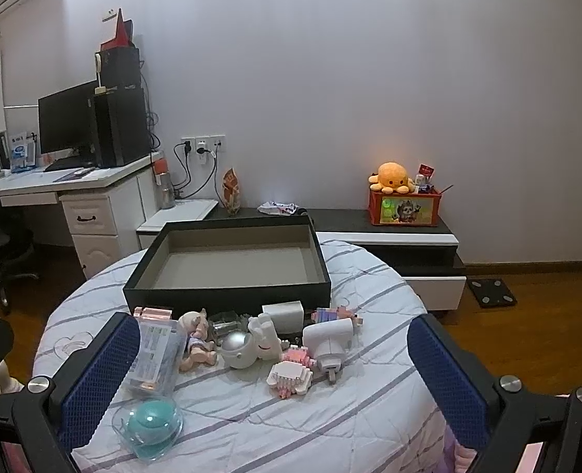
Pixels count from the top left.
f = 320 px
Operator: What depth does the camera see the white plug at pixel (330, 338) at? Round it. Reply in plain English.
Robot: 33 centimeters or so.
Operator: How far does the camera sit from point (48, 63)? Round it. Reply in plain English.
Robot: It's 141 centimeters away.
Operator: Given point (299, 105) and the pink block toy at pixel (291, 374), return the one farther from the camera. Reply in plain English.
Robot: Point (299, 105), I'd say.
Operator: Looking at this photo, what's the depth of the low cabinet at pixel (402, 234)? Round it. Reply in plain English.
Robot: Maybe 135 centimeters.
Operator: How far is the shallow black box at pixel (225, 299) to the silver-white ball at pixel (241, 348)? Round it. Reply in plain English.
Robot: Straight line: 9 centimeters.
